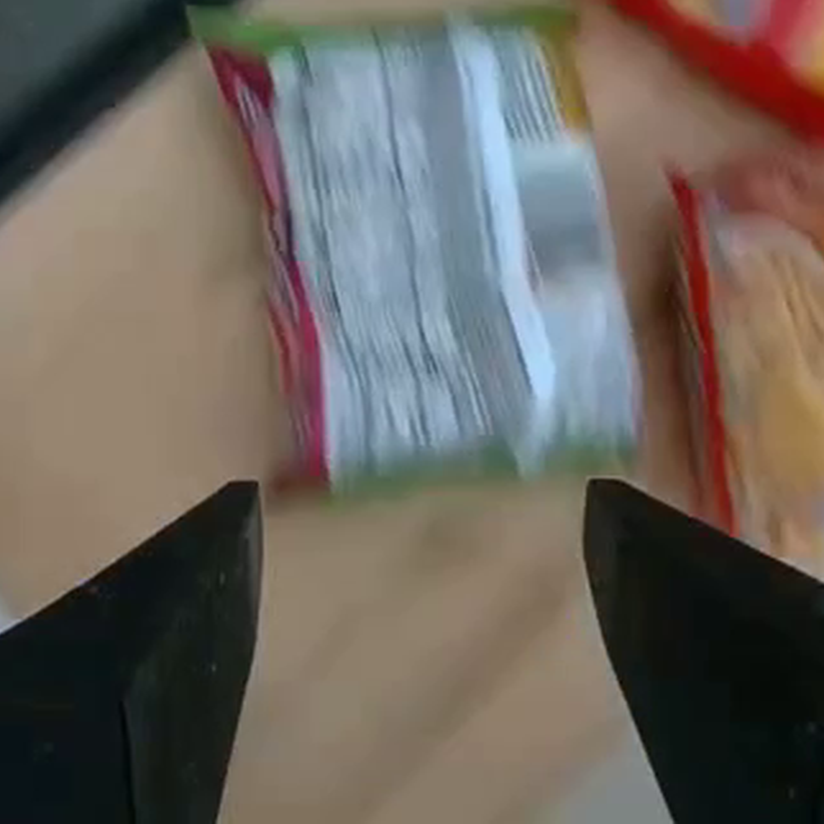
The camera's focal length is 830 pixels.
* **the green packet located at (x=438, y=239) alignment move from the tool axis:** Right by 0.011 m / up by 0.013 m.
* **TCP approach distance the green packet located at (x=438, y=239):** 0.112 m.
